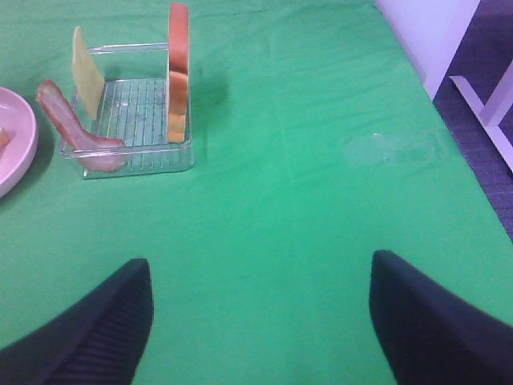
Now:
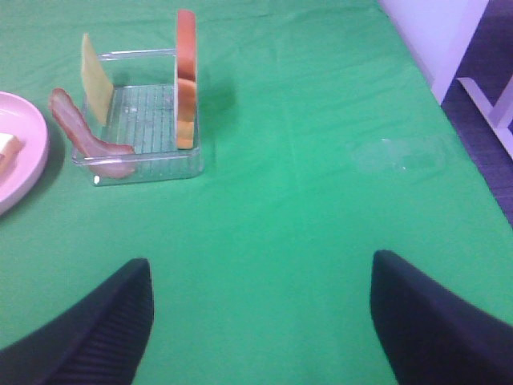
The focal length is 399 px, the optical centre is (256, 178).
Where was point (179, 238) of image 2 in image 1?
[170, 232]
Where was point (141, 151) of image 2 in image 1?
[131, 144]
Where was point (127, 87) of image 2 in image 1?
[118, 80]
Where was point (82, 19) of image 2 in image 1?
[73, 12]
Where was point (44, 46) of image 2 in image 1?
[34, 39]
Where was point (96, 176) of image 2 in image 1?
[85, 169]
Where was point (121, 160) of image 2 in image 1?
[111, 153]
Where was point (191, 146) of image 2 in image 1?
[182, 139]
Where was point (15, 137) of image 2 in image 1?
[4, 130]
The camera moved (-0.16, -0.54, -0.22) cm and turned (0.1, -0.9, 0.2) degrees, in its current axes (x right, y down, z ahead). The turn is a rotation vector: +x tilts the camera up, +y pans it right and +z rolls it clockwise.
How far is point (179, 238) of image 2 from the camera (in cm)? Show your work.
Same point in image 1: (170, 232)
Lens distortion: small
Without the rotation = (170, 232) rotated by (-0.1, 0.9, -0.2) degrees = (177, 233)
Disparity in y = 233 − 238 = -5 px, too small to triangulate
Depth by eye ≈ 40.1 cm
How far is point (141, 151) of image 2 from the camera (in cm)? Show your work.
Same point in image 1: (131, 144)
Lens distortion: small
Without the rotation = (131, 144) rotated by (-0.1, 0.9, -0.2) degrees = (138, 145)
Disparity in y = 145 − 151 = -6 px, too small to triangulate
Depth by eye ≈ 47.6 cm
